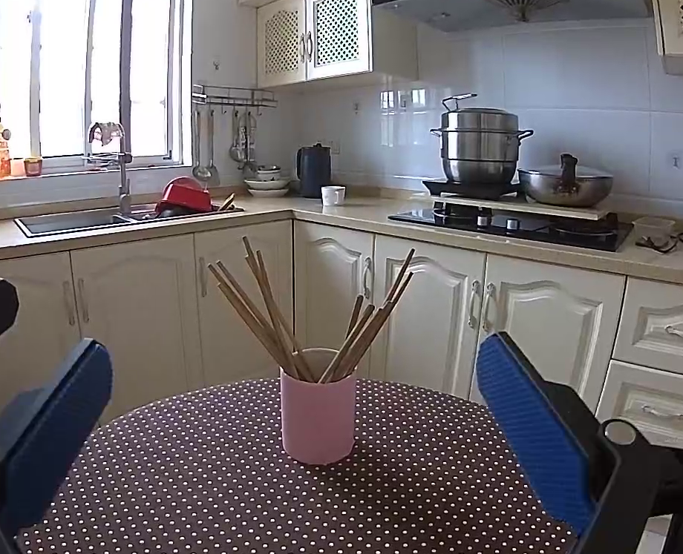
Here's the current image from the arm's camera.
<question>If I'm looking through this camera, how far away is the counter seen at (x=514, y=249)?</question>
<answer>approx. 1.18 m</answer>
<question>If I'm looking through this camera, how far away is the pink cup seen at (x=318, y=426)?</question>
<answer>approx. 0.47 m</answer>
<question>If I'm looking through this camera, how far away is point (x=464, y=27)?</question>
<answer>approx. 1.62 m</answer>
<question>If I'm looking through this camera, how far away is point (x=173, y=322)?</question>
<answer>approx. 1.48 m</answer>
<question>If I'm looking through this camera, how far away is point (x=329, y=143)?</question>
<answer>approx. 2.35 m</answer>
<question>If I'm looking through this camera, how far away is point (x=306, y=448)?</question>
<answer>approx. 0.48 m</answer>
